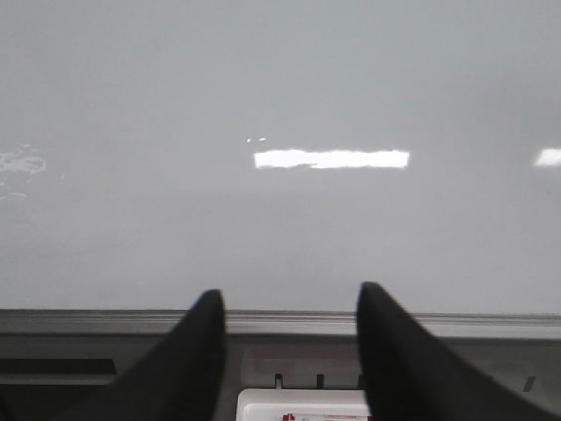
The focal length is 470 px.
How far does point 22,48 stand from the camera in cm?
35.7

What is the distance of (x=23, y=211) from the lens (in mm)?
368

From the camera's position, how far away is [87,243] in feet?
1.205

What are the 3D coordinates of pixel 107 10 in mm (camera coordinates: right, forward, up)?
(-127, 350, 147)

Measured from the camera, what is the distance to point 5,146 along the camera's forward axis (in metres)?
0.365

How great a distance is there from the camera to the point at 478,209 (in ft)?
1.152

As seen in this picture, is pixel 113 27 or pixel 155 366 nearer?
pixel 155 366

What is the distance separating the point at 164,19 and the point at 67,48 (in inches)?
2.97

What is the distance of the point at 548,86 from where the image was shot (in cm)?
33.9

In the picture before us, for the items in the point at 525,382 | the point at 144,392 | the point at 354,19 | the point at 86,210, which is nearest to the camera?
the point at 144,392

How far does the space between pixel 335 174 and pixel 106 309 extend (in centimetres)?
20.2

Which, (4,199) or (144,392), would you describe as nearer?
(144,392)

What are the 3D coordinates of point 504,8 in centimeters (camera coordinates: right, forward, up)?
(16.0, 33.4, 14.4)

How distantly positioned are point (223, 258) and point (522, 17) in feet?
0.915

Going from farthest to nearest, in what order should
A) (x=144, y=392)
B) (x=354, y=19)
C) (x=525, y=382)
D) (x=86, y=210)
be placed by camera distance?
(x=525, y=382) > (x=86, y=210) > (x=354, y=19) > (x=144, y=392)

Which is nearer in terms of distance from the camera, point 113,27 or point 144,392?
point 144,392

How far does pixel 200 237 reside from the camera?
1.190ft

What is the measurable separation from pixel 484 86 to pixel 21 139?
0.345 metres

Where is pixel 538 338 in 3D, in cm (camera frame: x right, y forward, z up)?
(19.0, 35.3, -9.4)

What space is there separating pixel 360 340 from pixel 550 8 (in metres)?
0.329

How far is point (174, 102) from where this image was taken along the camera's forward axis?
1.163ft

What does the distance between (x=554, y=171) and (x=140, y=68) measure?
31.4cm

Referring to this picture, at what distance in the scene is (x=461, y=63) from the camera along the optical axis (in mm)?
340
